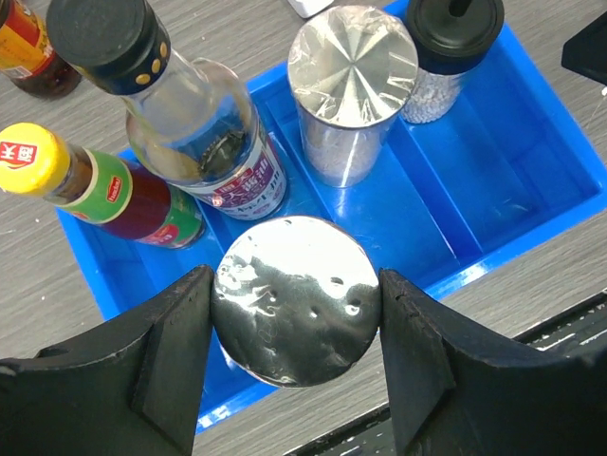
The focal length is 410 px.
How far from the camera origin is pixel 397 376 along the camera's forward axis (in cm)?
11.7

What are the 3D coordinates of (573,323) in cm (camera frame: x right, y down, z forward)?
(22.6, 8.0, 34.1)

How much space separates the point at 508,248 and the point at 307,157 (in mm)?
157

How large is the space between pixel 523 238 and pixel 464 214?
88 millimetres

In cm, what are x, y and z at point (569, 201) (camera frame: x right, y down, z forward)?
(19.4, -1.9, 29.8)

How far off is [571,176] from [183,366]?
0.295 metres

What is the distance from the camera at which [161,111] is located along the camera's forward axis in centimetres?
15.6

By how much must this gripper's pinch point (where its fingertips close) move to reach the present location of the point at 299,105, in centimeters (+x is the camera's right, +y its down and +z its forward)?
(0.1, -8.3, 6.8)

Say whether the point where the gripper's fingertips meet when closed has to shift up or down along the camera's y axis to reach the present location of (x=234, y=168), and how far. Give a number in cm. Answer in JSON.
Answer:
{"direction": "up", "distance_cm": 4.9}

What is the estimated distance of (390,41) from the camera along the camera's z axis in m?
0.214

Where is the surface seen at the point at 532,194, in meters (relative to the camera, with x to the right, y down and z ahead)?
(0.193, -0.028, 0.345)

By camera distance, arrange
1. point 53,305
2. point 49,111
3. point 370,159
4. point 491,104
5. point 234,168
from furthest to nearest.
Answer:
1. point 49,111
2. point 53,305
3. point 491,104
4. point 370,159
5. point 234,168

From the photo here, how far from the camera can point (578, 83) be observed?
1.202 feet

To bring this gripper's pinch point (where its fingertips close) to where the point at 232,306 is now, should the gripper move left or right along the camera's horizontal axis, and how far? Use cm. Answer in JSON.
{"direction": "left", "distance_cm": 1.9}

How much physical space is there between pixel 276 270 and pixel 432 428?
2.56 inches

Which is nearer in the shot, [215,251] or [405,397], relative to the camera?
[405,397]

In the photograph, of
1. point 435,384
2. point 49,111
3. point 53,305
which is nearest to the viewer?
point 435,384

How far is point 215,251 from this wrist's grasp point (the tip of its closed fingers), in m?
0.229

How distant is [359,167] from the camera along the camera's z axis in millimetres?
302

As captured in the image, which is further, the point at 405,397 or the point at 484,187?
the point at 484,187

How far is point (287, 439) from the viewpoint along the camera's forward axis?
13.53 inches

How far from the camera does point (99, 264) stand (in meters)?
0.291

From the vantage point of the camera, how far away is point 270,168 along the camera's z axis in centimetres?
26.2

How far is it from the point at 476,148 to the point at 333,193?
132 millimetres

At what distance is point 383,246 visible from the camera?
0.355m

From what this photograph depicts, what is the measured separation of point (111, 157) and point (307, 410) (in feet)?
0.828
